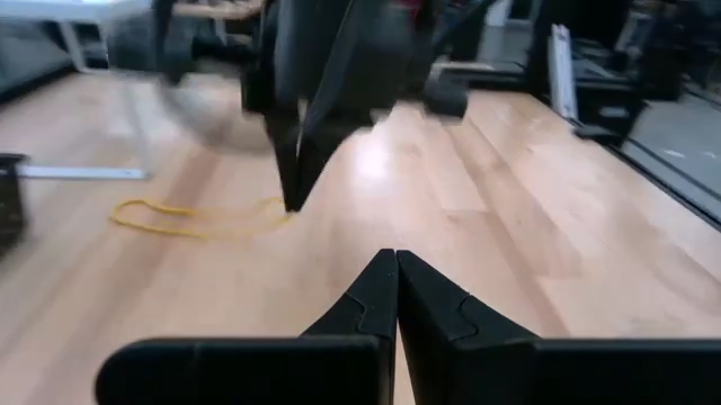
Work out how far pixel [625, 218] is from the camera's viewpoint. I need it in cm. Format: JSON
Answer:
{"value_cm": 32.1}
Estimate the distance between the camera and pixel [266, 92]. I need it in cm. Format: JSON
Answer:
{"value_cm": 18.8}
What is the range offset of pixel [112, 349] behind pixel [509, 325]? I need it in cm. Format: JSON
Answer:
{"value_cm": 12.4}
What depth would a depth sensor at the camera report for pixel [196, 149]? I need it in cm. Format: JSON
Answer:
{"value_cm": 37.3}
